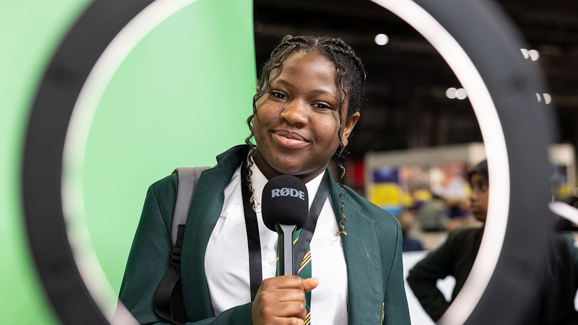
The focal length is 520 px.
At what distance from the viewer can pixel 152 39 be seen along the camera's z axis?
4.37 ft

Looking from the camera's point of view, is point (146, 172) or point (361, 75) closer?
point (361, 75)

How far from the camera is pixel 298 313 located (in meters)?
0.68

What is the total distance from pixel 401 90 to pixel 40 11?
30.7 feet

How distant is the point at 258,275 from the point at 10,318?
612 mm

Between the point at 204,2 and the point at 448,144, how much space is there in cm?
1175

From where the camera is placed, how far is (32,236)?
640 mm

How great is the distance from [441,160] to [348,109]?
22.4 ft

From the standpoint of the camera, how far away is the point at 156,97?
4.36 feet

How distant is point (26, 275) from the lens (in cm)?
108

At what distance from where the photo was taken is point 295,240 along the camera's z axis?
33.8 inches

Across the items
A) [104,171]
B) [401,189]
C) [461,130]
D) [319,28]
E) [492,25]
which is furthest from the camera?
[461,130]

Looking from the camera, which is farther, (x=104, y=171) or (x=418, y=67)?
(x=418, y=67)

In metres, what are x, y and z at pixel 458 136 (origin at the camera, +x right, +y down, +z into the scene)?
(4.16, -0.63, 12.82)

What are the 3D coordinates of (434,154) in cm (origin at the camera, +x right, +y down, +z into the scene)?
(211, -11, 757)

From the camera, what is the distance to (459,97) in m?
9.80

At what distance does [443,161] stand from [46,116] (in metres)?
7.18

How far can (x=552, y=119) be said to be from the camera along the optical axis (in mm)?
667

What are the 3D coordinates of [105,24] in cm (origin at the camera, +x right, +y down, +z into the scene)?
(-23, -17, 66)

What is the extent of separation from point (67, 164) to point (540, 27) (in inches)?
265

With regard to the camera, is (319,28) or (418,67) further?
(418,67)

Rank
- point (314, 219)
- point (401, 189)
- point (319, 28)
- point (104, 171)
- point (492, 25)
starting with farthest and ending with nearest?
1. point (401, 189)
2. point (319, 28)
3. point (104, 171)
4. point (314, 219)
5. point (492, 25)

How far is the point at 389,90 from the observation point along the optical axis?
33.4 feet
